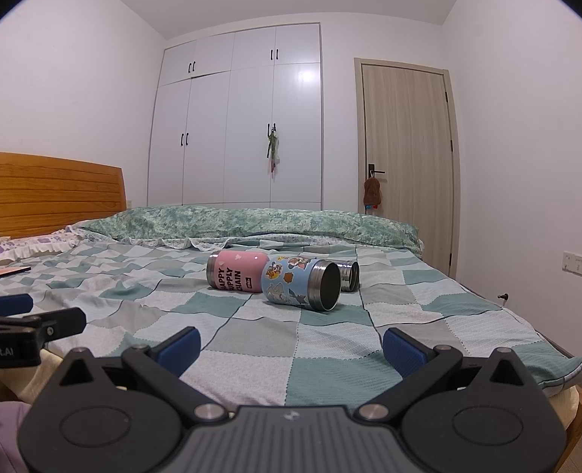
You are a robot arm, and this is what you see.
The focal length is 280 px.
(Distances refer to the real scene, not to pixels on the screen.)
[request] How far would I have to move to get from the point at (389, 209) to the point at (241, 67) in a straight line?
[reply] 6 ft.
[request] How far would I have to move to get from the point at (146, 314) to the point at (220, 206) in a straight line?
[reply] 7 ft.
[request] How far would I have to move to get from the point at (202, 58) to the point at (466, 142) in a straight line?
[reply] 9 ft.
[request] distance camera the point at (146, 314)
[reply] 1 ft.
